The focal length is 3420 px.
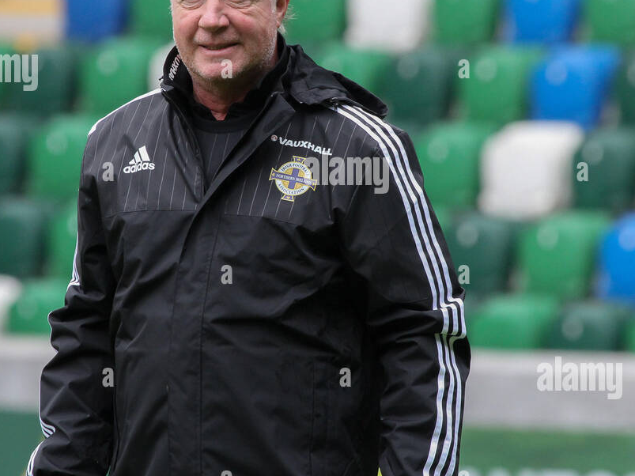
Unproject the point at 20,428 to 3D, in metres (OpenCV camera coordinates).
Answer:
(-1.02, 0.65, 11.76)

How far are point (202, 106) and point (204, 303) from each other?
15.6 inches

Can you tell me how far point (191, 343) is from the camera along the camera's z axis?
4.95 meters

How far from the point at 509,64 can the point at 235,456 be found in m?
10.0

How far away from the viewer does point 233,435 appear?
16.3 ft

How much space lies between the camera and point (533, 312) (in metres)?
12.9

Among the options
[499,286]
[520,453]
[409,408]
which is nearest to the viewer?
[409,408]

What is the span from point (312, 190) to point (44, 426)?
1.93 ft

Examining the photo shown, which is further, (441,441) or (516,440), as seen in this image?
(516,440)

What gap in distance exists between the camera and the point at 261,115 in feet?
16.7

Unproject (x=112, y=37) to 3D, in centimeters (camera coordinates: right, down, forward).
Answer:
(-103, -101, 1725)

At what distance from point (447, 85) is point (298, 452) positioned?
33.5 ft

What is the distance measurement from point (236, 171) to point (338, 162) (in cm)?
16

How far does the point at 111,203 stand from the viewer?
515 cm

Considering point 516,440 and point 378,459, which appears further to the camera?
point 516,440

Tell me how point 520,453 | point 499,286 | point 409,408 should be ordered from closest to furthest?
point 409,408, point 520,453, point 499,286

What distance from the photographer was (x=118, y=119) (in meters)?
5.33

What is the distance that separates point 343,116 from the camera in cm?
512

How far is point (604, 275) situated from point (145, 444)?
851 cm

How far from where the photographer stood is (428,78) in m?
15.0

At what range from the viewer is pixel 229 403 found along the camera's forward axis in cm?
495

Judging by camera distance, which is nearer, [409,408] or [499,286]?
[409,408]

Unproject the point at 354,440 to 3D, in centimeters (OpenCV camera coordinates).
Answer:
(6, 30, 507)
